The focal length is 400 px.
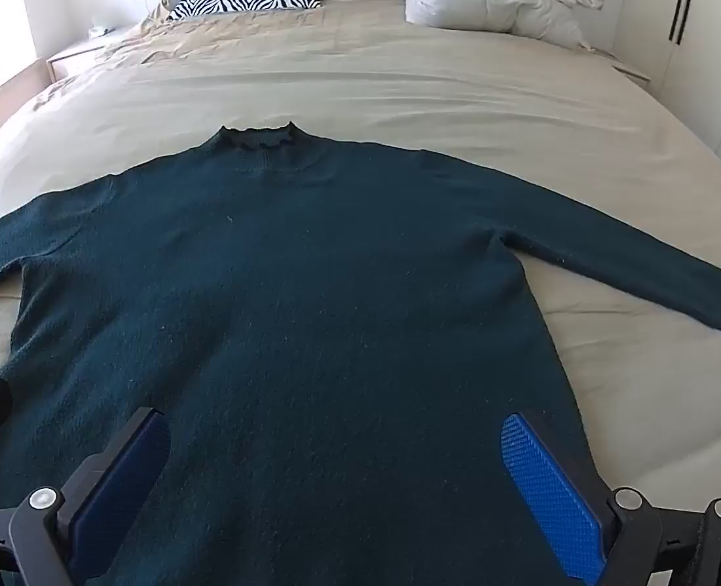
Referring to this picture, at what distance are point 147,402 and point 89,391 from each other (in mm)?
52

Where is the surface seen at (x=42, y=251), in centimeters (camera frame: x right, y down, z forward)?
(-33.8, -4.6, 33.4)

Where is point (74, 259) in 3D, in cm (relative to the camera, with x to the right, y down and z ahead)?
(-27.7, -3.3, 32.4)

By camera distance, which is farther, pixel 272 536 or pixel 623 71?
pixel 623 71

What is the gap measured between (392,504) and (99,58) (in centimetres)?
139.1

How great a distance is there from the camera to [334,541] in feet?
0.651

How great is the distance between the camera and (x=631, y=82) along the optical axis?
0.911 metres

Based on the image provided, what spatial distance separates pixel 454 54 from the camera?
835 millimetres

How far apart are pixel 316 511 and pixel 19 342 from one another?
28.9 centimetres

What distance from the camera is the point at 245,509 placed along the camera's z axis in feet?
0.677

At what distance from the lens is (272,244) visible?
13.75 inches

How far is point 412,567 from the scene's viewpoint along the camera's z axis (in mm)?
189

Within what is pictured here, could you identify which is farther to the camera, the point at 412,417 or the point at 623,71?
the point at 623,71

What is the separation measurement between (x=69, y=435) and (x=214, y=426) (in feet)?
0.364

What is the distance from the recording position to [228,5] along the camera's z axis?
1.262m

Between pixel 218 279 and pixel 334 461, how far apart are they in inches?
6.85

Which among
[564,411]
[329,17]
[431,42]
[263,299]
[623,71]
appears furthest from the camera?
[623,71]

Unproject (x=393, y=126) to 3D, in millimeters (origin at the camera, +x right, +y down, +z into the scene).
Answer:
(48, -231, 530)

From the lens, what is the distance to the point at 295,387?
26.0 centimetres

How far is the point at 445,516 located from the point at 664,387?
0.717 ft

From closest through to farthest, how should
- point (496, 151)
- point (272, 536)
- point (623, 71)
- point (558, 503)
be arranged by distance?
point (558, 503)
point (272, 536)
point (496, 151)
point (623, 71)

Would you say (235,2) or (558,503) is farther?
(235,2)

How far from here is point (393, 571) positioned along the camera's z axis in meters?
0.188
